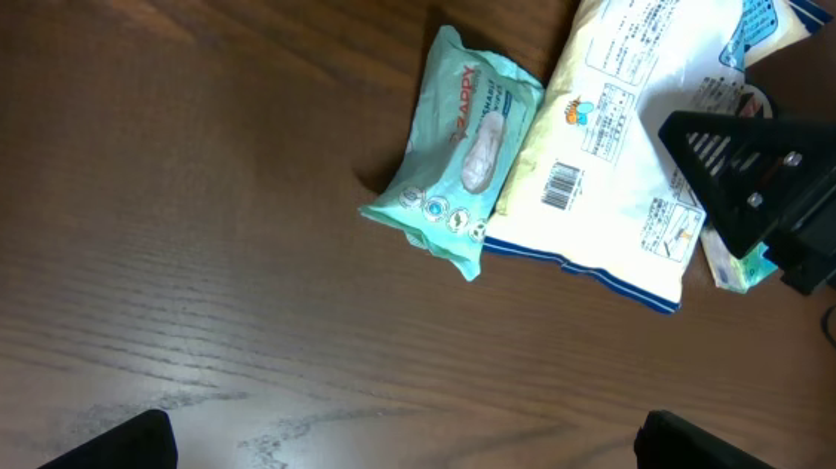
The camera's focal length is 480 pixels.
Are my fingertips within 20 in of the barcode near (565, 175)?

yes

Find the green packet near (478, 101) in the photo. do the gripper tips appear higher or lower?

In the photo, the gripper tips appear lower than the green packet near (478, 101).

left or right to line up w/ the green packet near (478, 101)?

Right, judging by the image.

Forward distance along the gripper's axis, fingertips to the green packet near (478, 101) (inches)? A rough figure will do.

8 in in the pointing direction.

